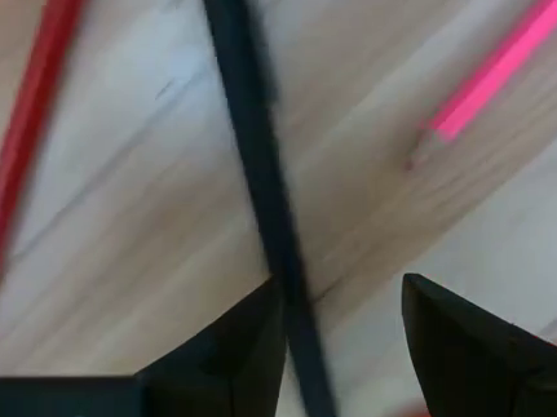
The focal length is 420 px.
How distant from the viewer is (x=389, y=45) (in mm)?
107

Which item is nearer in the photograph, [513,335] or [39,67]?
[513,335]

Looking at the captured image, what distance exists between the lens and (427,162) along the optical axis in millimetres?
112

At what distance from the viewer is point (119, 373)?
0.124m

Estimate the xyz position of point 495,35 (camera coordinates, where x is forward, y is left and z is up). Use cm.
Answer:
(10.6, -5.6, 4.5)

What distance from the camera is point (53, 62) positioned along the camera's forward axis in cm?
10.9

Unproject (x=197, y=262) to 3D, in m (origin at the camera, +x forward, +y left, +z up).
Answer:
(0.118, 0.022, -0.015)

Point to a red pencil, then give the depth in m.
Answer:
(9, 190), 0.114 m

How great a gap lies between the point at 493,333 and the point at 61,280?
11.0 centimetres

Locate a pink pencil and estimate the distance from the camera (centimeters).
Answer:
(507,62), 10.5 centimeters

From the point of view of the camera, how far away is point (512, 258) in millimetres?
115

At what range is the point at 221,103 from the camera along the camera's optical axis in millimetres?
110

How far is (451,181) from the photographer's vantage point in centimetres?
11.2

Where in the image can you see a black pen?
[261, 205]

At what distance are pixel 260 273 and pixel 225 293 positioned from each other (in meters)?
0.012

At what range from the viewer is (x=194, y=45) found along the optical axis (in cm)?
10.8

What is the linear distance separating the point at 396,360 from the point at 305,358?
2.7 centimetres

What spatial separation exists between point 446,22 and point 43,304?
13.3 cm

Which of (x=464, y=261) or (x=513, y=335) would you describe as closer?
(x=513, y=335)
